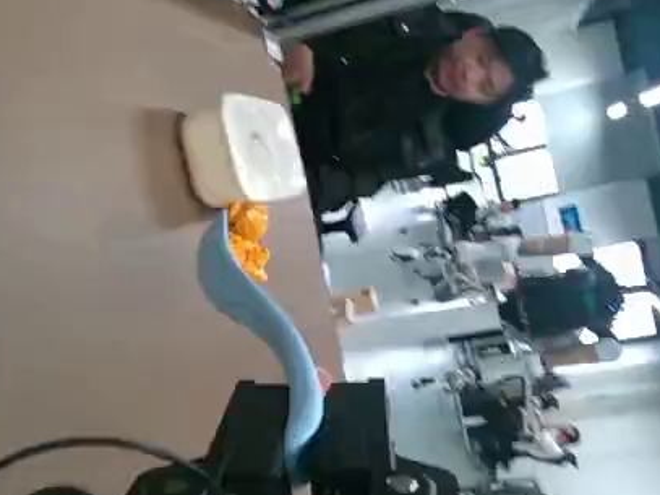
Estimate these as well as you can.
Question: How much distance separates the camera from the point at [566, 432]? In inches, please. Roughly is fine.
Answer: About 287 in.

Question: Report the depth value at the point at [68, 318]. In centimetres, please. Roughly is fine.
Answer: About 46 cm.

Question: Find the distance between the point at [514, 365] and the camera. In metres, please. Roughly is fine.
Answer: About 2.53 m.

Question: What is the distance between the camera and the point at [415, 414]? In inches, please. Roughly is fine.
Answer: About 199 in.

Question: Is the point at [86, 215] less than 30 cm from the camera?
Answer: Nope.

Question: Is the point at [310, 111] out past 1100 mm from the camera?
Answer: Yep.

